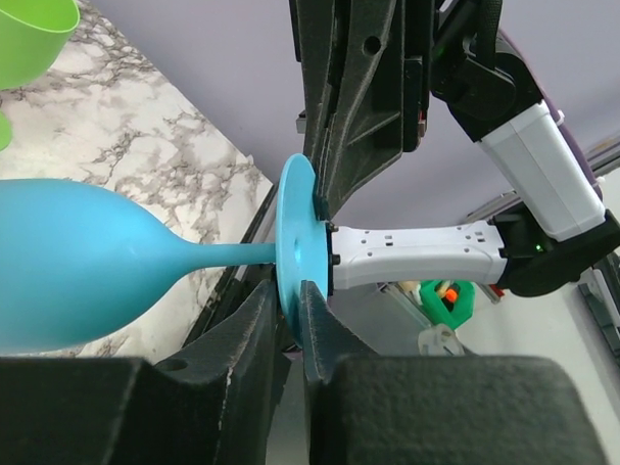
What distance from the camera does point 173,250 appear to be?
0.523 ft

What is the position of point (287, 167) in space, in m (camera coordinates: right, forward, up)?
(-0.008, 0.145, 0.024)

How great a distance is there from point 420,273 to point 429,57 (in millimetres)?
287

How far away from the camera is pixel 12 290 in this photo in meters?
0.14

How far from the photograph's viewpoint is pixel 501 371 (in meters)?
0.03

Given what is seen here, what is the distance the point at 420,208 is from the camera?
0.78 m

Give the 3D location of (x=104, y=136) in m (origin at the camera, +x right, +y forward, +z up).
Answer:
(-0.261, 0.505, 0.122)

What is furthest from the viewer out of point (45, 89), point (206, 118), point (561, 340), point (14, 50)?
point (561, 340)

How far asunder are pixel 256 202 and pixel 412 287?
43.9 centimetres

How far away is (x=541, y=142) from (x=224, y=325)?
33.1 cm

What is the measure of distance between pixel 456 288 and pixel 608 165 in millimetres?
488

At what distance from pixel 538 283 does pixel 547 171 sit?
148mm

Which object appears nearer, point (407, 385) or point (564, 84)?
point (407, 385)

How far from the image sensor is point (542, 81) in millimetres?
596

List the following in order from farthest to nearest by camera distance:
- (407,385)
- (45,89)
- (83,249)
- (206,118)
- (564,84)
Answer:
1. (206,118)
2. (564,84)
3. (45,89)
4. (83,249)
5. (407,385)

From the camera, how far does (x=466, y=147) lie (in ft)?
2.27

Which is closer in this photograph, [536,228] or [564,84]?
[536,228]

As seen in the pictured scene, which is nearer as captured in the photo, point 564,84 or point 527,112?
point 527,112

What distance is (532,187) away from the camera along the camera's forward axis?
1.205ft

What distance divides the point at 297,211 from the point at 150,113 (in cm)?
51.9

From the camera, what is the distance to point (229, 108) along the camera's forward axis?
2.364 ft

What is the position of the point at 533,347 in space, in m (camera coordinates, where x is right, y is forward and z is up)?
(1.417, 2.512, -0.731)

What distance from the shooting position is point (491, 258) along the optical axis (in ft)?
1.43
